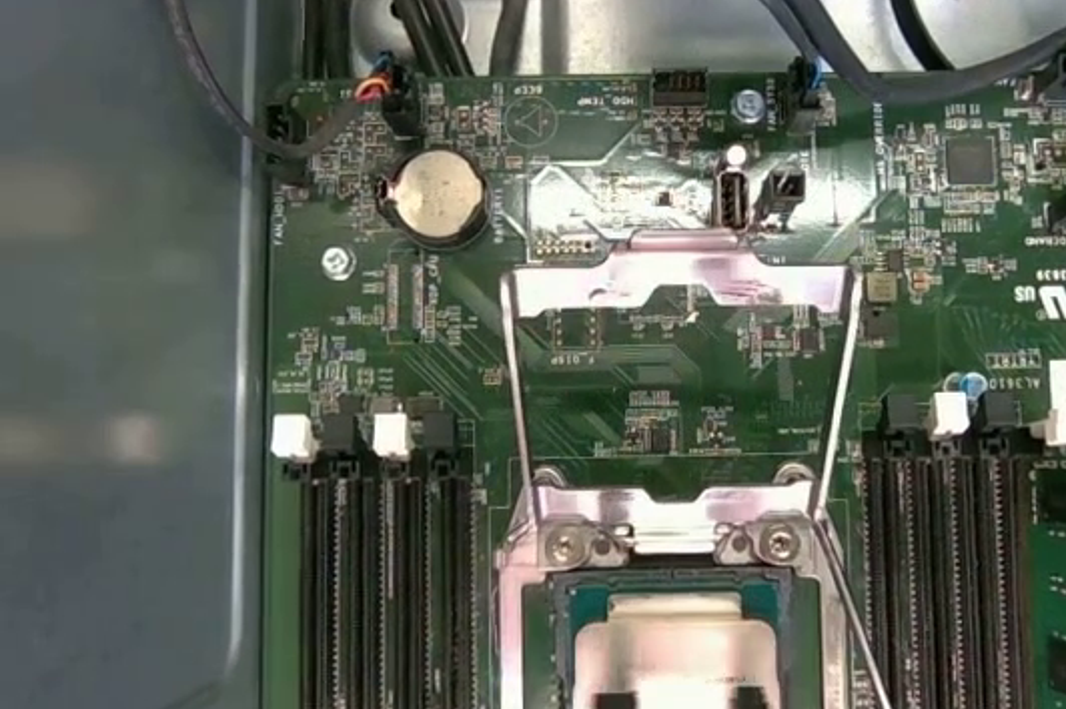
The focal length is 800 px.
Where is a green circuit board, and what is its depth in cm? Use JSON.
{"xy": [1022, 287], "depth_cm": 18.2}
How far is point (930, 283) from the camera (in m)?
0.182
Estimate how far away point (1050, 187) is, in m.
0.185
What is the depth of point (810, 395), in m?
0.180
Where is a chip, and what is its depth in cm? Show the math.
Pixel: (968, 153)
Edge pixels: (946, 161), (996, 161)
Size in pixels = 996 - 946 = 50 px
Actual size: about 1.2 cm
Distance = focal length * actual size / size in pixels = 800 * 1.2 / 50 = 19.2 cm
